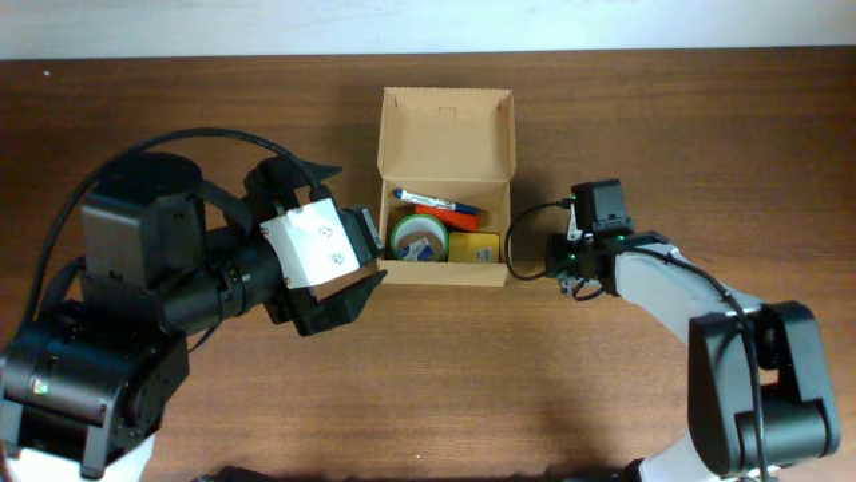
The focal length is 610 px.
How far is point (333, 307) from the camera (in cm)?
48.1
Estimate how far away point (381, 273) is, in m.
0.531
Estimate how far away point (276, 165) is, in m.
0.463
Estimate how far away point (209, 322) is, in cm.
42.1
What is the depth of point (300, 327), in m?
0.513
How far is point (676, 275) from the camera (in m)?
0.579
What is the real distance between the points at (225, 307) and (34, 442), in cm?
13.4
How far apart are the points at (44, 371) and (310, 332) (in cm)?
20.7
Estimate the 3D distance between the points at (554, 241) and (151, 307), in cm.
59.8
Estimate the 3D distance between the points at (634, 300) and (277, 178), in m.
0.393
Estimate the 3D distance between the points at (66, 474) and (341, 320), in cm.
20.6
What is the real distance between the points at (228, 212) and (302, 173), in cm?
6.8
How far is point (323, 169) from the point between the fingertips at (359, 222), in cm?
6.0
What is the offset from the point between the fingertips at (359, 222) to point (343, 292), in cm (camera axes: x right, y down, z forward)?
-1.2, 6.0, -1.5
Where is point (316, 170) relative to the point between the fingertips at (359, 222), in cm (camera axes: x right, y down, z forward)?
-3.1, -4.2, -4.0
